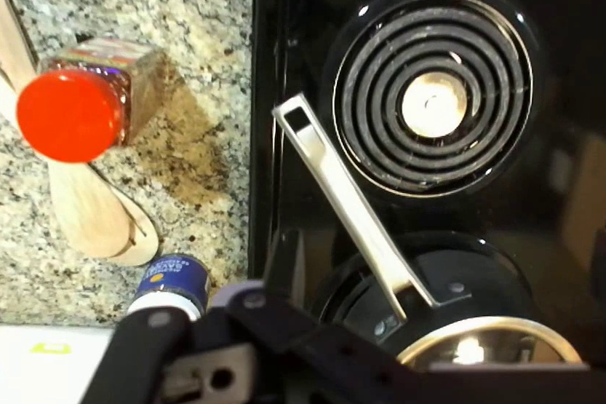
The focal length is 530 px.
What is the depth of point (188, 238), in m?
0.524
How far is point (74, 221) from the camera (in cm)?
48.7
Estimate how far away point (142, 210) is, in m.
0.504
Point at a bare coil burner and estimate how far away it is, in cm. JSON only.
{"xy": [434, 103], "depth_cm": 43.1}
